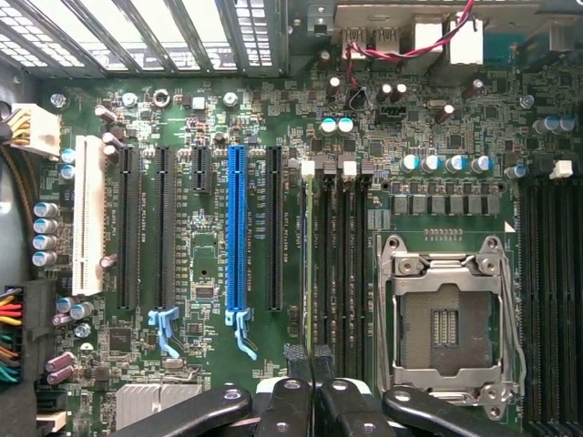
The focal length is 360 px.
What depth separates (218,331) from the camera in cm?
20.4

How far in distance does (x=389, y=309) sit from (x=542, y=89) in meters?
0.16

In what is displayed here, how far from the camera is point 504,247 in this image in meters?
0.20

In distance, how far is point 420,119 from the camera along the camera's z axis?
8.19 inches

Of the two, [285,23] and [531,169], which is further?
[531,169]

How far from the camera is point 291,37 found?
193mm

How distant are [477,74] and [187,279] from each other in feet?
0.68

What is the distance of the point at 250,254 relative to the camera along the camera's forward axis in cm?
20.5

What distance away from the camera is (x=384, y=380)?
0.655ft

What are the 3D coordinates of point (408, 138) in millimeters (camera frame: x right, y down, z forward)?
(68, -49, 208)

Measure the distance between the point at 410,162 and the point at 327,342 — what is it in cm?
11.1

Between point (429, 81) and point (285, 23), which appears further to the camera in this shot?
point (429, 81)

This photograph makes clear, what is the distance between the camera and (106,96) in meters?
0.21

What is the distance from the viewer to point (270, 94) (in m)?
0.21

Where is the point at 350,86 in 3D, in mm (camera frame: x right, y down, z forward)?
(35, -80, 208)

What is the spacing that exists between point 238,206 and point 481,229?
140 mm

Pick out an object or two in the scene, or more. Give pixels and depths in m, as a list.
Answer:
- empty CPU socket (445, 314): 0.201 m
